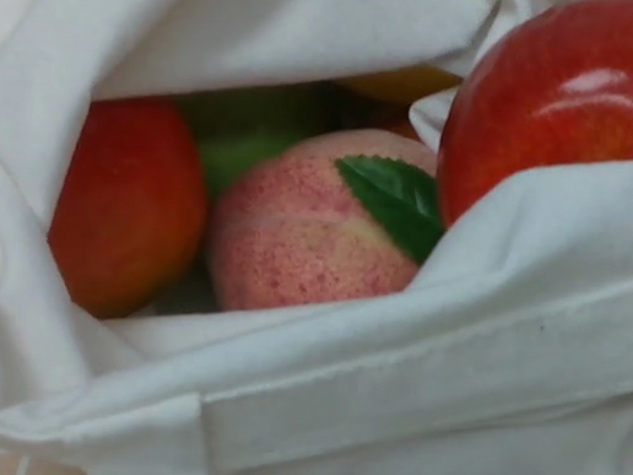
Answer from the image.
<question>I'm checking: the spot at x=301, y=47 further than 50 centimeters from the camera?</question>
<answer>no</answer>
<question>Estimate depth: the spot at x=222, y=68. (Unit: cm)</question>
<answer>approx. 27.5 centimeters</answer>
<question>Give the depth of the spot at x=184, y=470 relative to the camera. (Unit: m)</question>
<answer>approx. 0.213 meters</answer>
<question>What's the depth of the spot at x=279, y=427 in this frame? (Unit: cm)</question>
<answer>approx. 21.0 centimeters</answer>
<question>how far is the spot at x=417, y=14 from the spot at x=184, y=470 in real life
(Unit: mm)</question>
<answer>approx. 138 millimeters</answer>
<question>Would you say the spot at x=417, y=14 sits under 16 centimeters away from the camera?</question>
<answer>no</answer>
